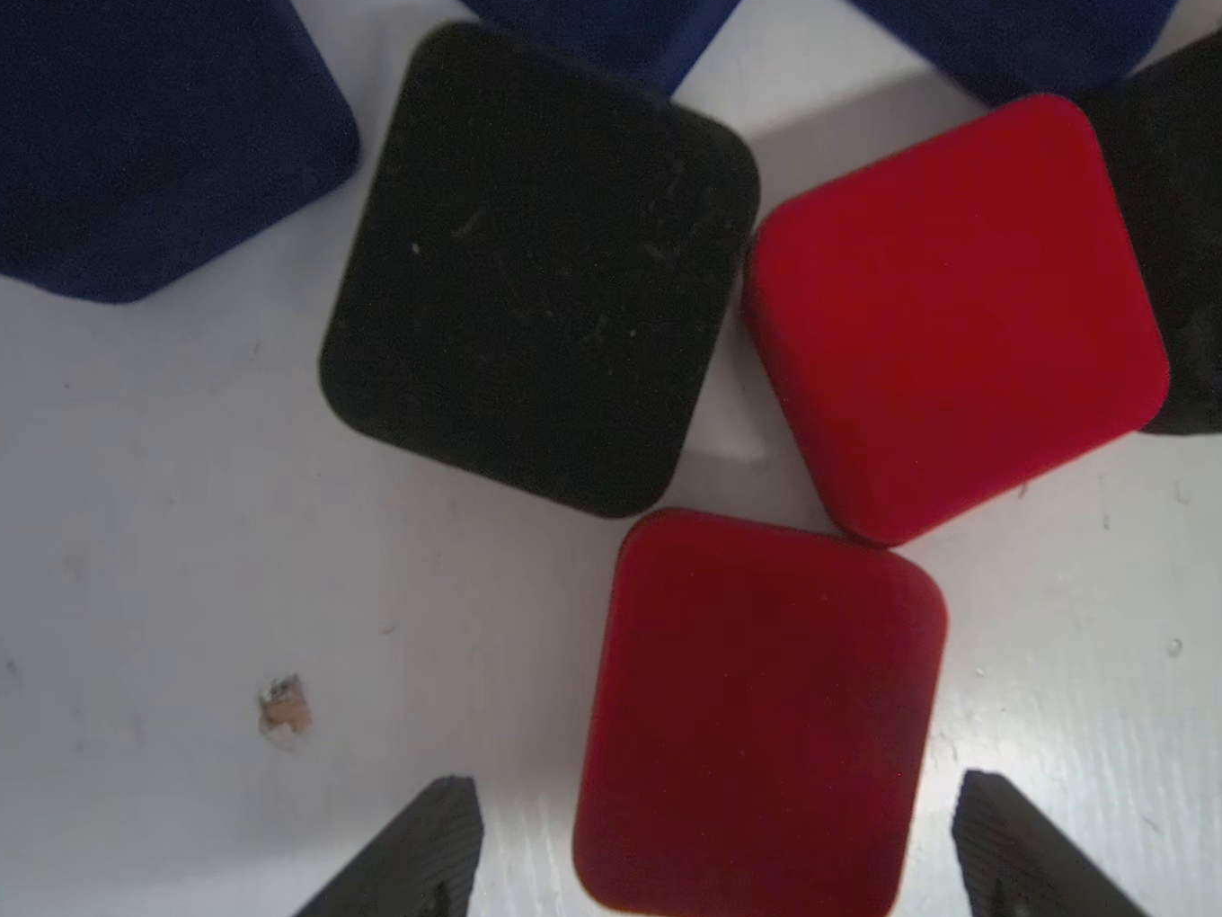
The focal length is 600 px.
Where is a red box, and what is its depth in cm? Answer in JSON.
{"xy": [951, 323], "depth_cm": 10.3}
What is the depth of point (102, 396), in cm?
10.9
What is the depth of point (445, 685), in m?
0.115
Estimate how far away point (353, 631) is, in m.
0.113
